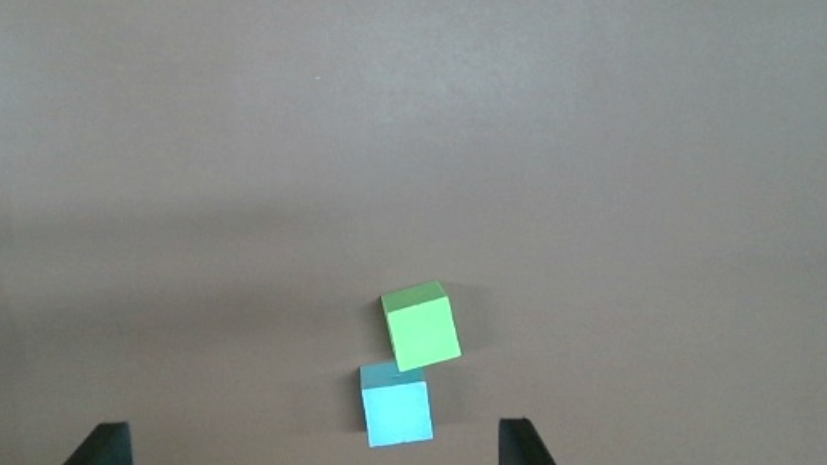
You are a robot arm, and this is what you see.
### Tell me how much farther the gripper must advance to line up with the green cube @ [420, 319].
39.9 cm

### Does the end effector have to travel left to line up with the green cube @ [420, 319]? Write 1 for yes and 0 for no.
0

### How far sideways must you move the gripper to be aligned with the light blue block @ [394, 396]?
4.9 cm right

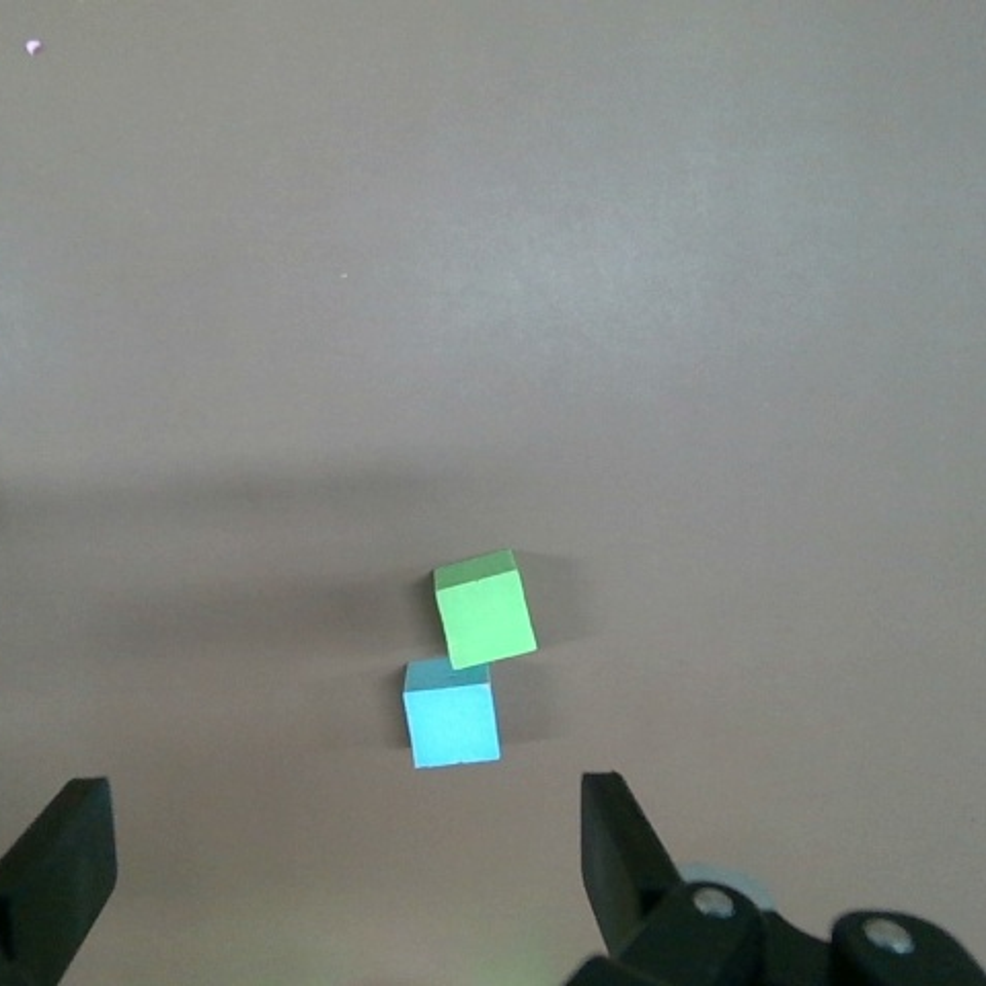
### Tell me how much farther the gripper must advance to line up with the light blue block @ [448, 703].
38.3 cm

### Does the end effector have to travel left to line up with the green cube @ [481, 590]? Write 1 for yes and 0 for no.
0

### How far sideways must you move the gripper to be aligned with the light blue block @ [448, 703]?
4.8 cm right

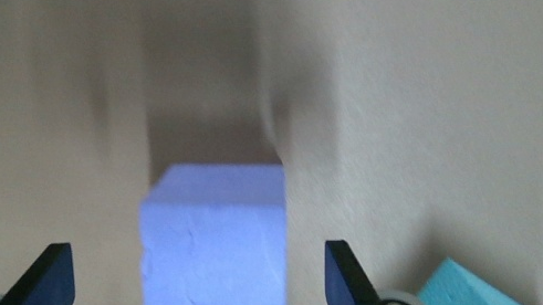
### How far sideways must you move the gripper to be aligned with the light blue block @ [211, 219]?
0.4 cm right

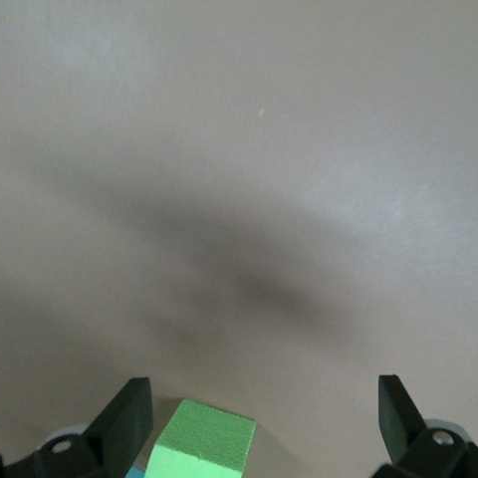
### How far sideways must you move the gripper to be aligned with the green cube @ [203, 442]?
4.6 cm left

